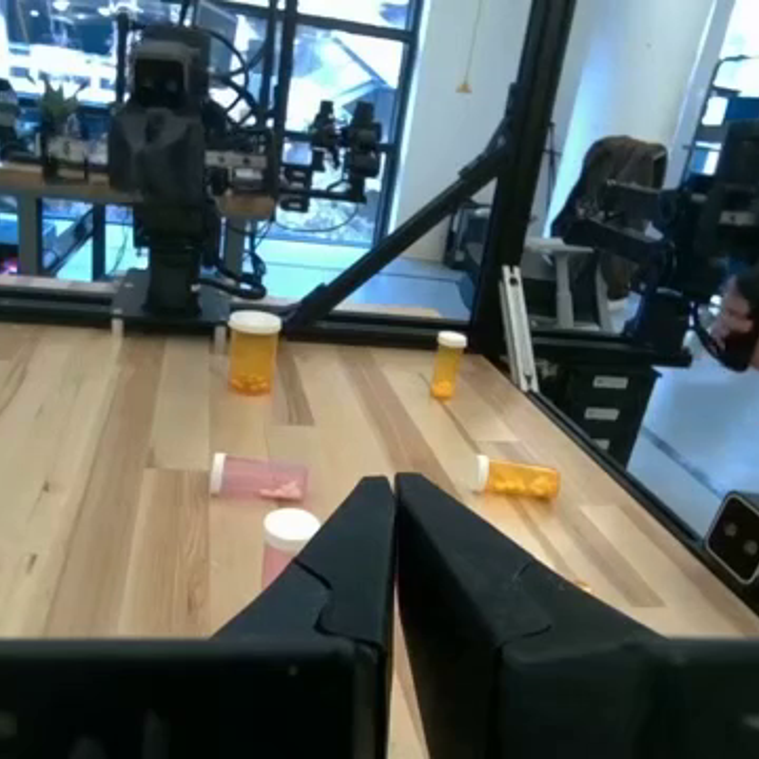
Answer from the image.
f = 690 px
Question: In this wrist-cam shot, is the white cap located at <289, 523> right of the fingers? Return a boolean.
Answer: False

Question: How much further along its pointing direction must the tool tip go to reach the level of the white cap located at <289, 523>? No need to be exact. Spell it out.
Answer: Eighteen centimetres

